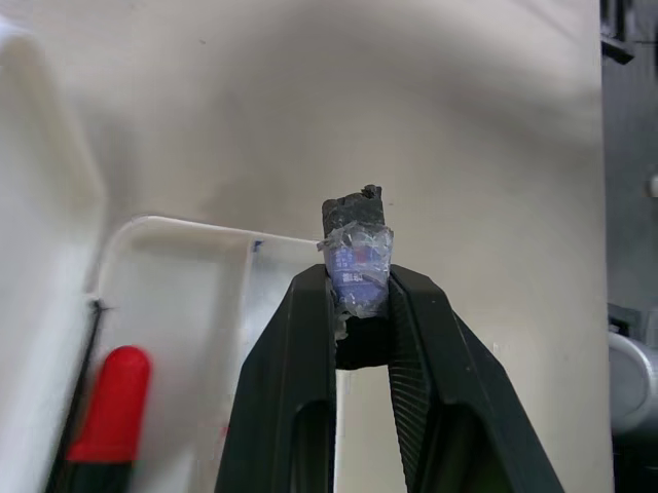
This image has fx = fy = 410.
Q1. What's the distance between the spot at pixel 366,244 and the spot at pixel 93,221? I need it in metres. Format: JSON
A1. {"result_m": 0.117}

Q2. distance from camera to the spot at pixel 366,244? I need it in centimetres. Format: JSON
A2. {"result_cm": 9.0}

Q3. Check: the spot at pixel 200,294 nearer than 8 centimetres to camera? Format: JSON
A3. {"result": false}

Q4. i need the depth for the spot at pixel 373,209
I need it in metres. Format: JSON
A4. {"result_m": 0.096}

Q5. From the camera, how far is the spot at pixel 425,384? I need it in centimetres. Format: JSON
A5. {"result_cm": 6.1}

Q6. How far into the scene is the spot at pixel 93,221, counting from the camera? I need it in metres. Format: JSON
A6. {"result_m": 0.153}

